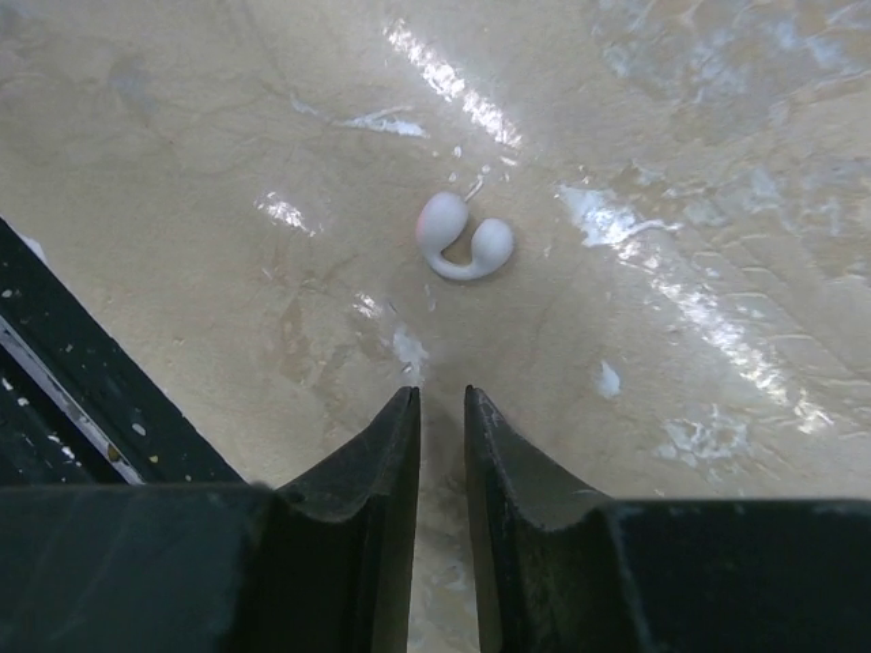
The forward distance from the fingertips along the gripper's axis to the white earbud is four centimetres.
